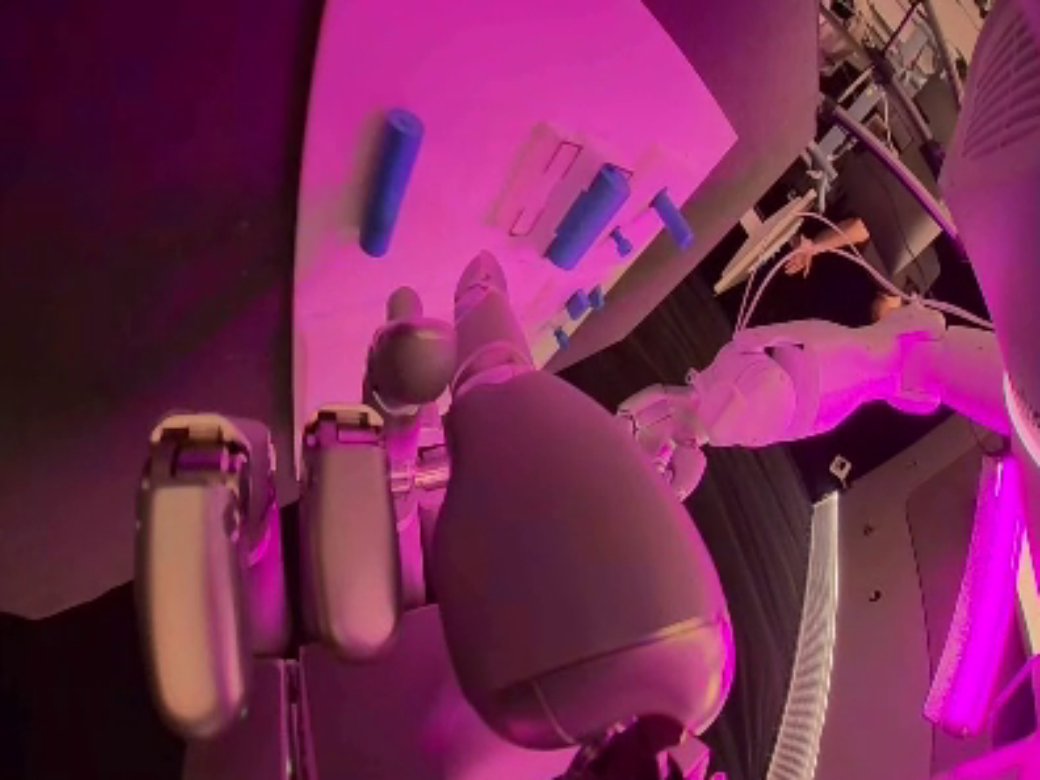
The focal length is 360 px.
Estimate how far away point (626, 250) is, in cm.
27.6
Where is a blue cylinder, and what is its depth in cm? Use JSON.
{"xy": [392, 177], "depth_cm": 11.5}
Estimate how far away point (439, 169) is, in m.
0.14
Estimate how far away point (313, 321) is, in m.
0.17
